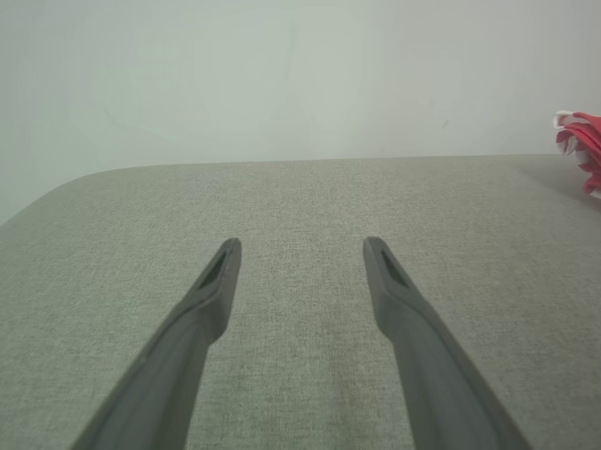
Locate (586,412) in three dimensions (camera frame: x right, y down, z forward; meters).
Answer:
(0.140, 0.092, 0.138)

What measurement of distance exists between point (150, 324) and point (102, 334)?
30mm

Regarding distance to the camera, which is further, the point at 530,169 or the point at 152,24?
the point at 152,24

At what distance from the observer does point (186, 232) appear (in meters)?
0.262

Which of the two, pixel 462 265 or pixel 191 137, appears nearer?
pixel 462 265

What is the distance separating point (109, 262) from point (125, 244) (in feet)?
0.074

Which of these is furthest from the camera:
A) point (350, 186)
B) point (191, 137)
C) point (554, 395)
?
point (191, 137)

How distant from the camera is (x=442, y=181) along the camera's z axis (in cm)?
32.6

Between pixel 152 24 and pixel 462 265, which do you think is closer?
pixel 462 265

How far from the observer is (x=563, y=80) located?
1.681 ft

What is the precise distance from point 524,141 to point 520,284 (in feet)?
1.641

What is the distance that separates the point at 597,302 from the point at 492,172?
196 mm

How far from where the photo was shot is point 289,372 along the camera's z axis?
0.523 ft

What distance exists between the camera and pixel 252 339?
0.175 m

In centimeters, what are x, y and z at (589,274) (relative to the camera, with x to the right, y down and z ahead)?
(20.1, 3.4, 20.4)

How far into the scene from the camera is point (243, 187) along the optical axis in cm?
33.0

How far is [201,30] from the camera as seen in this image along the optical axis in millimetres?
476

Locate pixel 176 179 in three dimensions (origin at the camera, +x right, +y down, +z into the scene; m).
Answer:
(-0.148, -0.054, 0.365)

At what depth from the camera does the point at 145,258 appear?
0.238 meters

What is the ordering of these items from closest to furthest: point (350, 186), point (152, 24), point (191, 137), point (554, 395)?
point (554, 395)
point (350, 186)
point (152, 24)
point (191, 137)

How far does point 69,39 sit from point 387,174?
0.543m

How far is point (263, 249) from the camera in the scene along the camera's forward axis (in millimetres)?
236

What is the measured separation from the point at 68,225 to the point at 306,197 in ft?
0.770
